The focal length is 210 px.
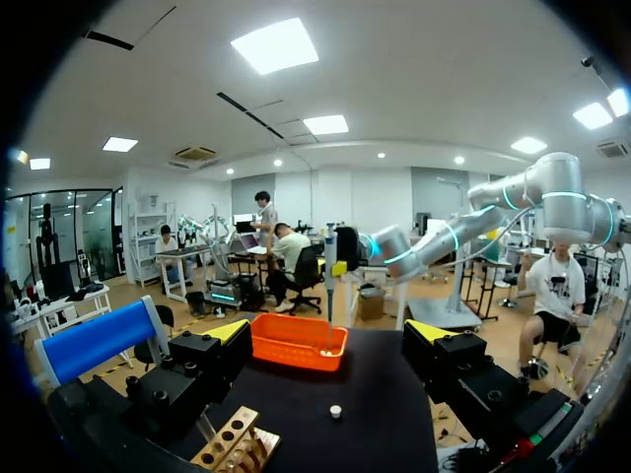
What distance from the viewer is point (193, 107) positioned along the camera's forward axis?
1742mm

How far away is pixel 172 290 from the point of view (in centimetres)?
302.5

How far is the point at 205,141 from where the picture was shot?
9.374 feet

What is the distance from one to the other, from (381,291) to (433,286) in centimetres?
157.8

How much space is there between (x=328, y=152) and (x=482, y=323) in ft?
13.090

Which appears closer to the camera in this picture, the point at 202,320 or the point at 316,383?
the point at 316,383

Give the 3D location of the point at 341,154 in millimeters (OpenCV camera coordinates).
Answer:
(346, -1958, 4152)

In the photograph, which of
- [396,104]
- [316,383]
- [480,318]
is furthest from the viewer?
[396,104]

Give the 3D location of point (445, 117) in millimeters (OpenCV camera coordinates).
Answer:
(1706, -1832, 2209)

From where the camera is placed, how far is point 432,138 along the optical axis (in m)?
3.046

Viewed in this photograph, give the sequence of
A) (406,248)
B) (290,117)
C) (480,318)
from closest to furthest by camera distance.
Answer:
1. (406,248)
2. (480,318)
3. (290,117)

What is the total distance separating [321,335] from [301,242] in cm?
180.4

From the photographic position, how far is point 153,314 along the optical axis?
0.281 metres

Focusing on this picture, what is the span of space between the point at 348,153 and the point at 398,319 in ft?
11.377

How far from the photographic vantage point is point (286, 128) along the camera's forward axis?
2.932 metres

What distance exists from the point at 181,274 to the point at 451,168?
6350mm

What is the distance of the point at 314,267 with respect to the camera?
2.485 metres

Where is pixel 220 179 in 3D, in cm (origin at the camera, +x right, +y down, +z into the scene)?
(-318.7, -201.7, 557.2)

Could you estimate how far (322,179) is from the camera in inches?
203.16

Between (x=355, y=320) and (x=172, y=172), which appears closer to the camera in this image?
(x=355, y=320)

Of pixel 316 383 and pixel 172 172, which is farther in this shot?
pixel 172 172

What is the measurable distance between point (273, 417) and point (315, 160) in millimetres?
4867

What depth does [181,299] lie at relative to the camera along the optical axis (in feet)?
8.379
